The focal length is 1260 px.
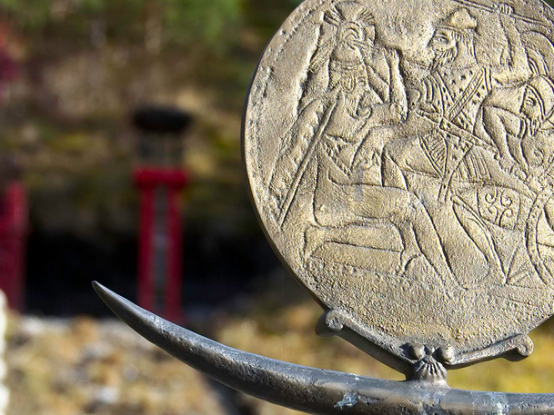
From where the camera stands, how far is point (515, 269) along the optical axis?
2.24 metres

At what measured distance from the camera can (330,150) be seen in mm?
2245

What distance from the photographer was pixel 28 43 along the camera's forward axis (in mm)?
12969

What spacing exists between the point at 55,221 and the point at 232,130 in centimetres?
212

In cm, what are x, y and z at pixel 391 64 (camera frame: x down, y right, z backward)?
(-26, 21, -231)

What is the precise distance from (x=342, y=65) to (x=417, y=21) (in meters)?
0.18

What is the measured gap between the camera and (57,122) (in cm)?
1219

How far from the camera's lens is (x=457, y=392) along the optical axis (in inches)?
84.3

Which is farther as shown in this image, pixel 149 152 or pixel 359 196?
pixel 149 152

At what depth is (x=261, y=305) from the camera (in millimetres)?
9556

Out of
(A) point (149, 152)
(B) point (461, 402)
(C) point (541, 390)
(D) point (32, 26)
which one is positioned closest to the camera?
(B) point (461, 402)

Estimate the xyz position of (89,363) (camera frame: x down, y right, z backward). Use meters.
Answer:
(1.05, -1.26, -8.40)

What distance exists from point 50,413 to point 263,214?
5.78 metres

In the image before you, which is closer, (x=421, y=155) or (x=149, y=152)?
(x=421, y=155)

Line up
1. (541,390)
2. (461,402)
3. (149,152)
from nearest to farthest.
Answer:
(461,402), (541,390), (149,152)

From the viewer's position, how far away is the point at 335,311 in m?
2.16

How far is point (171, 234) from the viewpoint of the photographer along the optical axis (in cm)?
975

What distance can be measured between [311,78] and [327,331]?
0.47 metres

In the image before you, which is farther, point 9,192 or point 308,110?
point 9,192

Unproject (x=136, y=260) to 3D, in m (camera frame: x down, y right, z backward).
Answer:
(0.47, -1.25, -11.18)

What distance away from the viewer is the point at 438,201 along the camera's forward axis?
7.41 feet

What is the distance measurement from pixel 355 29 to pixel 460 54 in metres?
0.20

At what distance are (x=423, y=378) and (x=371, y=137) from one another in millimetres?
444
